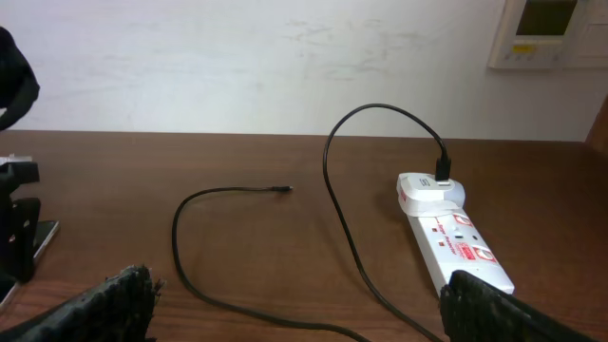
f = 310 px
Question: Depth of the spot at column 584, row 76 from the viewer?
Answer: around 56.6 cm

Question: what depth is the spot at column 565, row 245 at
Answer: around 35.7 cm

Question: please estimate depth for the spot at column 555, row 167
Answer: around 52.7 cm

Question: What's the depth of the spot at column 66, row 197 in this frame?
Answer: around 43.0 cm

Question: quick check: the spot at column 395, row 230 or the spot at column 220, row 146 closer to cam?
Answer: the spot at column 395, row 230

